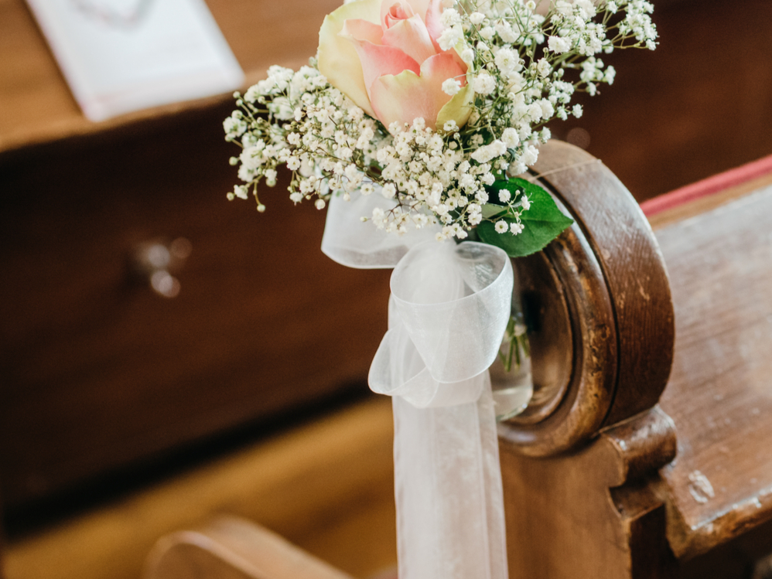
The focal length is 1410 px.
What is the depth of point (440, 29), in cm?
62.7
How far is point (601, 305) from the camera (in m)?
0.654
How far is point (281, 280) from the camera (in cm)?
139.5
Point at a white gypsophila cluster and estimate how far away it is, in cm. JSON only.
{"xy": [500, 80], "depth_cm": 63.2}
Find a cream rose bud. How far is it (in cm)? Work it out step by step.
Position in the image: (397, 56)
Endpoints: (354, 0), (459, 126)
Apparent span = √((459 − 354)² + (126 − 0)²) = 164 px
True span ≈ 7.2 cm
Distance = focal length × true span / apparent span = 1410 × 7.2 / 164 = 61.9 cm
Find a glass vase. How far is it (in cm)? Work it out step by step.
Position in the image: (512, 368)
Endpoints: (507, 419), (517, 293)
Apparent span = √((517 − 507)² + (419 − 293)²) = 126 px
True span ≈ 6.4 cm
Distance = focal length × true span / apparent span = 1410 × 6.4 / 126 = 71.6 cm
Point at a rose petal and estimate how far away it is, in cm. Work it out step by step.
Position in the image: (345, 51)
Endpoints: (344, 93), (349, 1)
Apparent span = √((349 − 344)² + (93 − 1)²) = 92 px
True span ≈ 4.1 cm
Distance = focal length × true span / apparent span = 1410 × 4.1 / 92 = 62.8 cm
